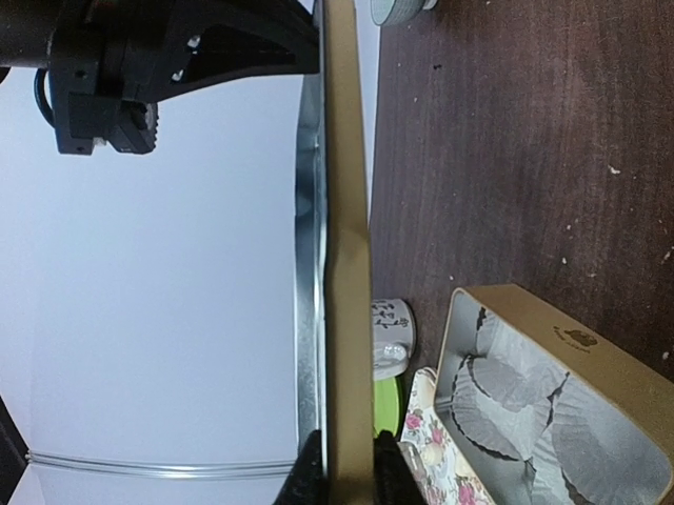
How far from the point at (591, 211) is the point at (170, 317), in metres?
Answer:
Roughly 0.683 m.
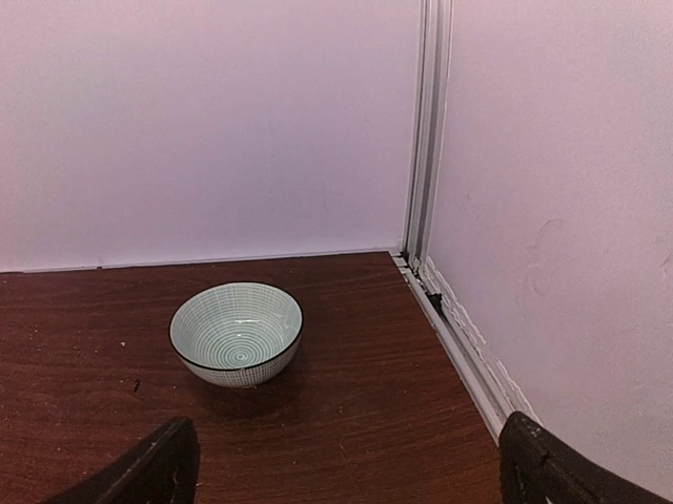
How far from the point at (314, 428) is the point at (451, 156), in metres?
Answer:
Roughly 0.326 m.
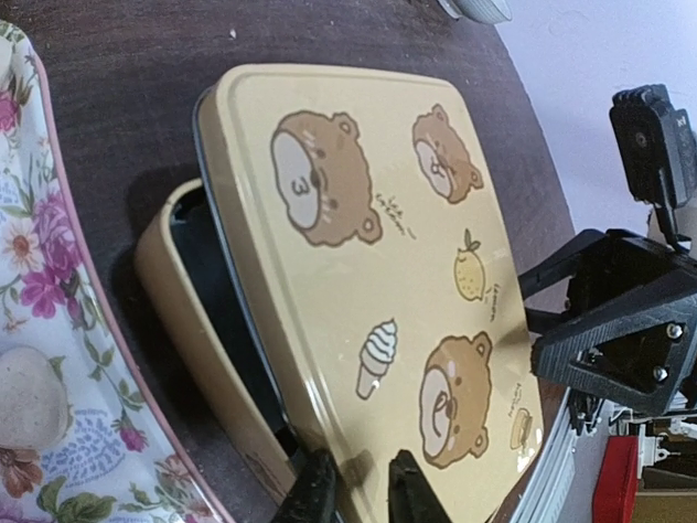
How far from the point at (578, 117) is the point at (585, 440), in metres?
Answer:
Roughly 0.528 m.
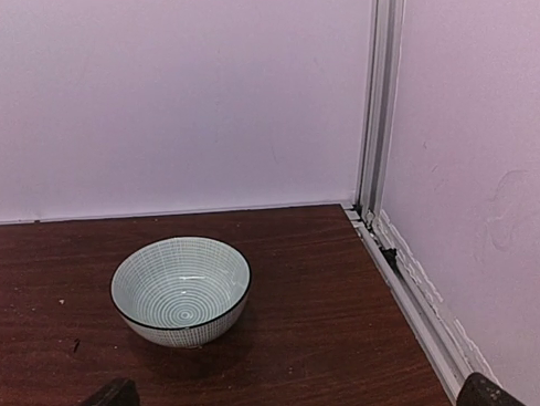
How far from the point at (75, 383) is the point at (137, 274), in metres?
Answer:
Roughly 0.107 m.
